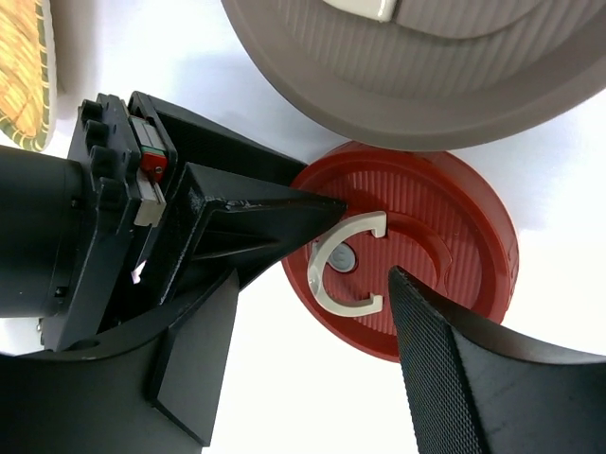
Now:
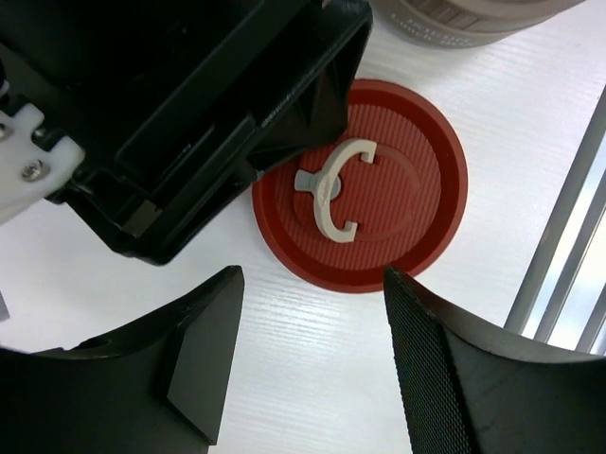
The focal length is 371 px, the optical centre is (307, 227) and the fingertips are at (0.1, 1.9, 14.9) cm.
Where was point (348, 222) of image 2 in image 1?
[372, 295]
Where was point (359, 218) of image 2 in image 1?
[381, 291]
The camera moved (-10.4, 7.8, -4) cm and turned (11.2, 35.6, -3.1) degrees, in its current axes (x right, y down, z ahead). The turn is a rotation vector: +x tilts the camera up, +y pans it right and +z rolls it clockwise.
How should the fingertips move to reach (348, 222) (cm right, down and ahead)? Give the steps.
In image 1: (372, 295)
Lens distortion: small
Without the rotation = (372, 295) rotated by (-11.2, -35.6, 3.1) degrees = (117, 384)
Parallax in x = 117 − 348 = -231 px
Pixels from centre = 117 − 307 = -190 px
Depth = (focal length × move right − pixels from centre × move ahead) / parallax = (371 × (-10.4) − (-190) × (-4)) / (-231) = (-3858.4 − 760) / (-231) = -4618.4 / (-231) = 20.0 cm
Right of the camera = (x − centre x) × depth / focal length = (348 − 307) × 20.0 / 371 = 2.2 cm
Down from the camera = (y − centre y) × depth / focal length = (222 − 227) × 20.0 / 371 = -0.3 cm
From the fingertips = (right, down, depth) − fingertips = (2.2, -0.3, 20.0) − (0.1, 1.9, 14.9) = (2.1, -2.2, 5.1) cm
Between the fingers? no
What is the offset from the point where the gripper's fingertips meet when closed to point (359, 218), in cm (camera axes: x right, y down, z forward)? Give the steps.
In image 1: (381, 291)
Lens distortion: small
Without the rotation = (381, 291) rotated by (-11.2, -35.6, 3.1) degrees = (129, 378)
Parallax in x = 129 − 359 = -230 px
Pixels from centre = 129 − 307 = -178 px
Depth = (focal length × move right − pixels from centre × move ahead) / parallax = (371 × (-10.4) − (-178) × (-4)) / (-230) = (-3858.4 − 712) / (-230) = -4570.4 / (-230) = 19.9 cm
Right of the camera = (x − centre x) × depth / focal length = (359 − 307) × 19.9 / 371 = 2.8 cm
Down from the camera = (y − centre y) × depth / focal length = (218 − 227) × 19.9 / 371 = -0.5 cm
From the fingertips = (right, down, depth) − fingertips = (2.8, -0.5, 19.9) − (0.1, 1.9, 14.9) = (2.7, -2.4, 5.0) cm
Between the fingers? no
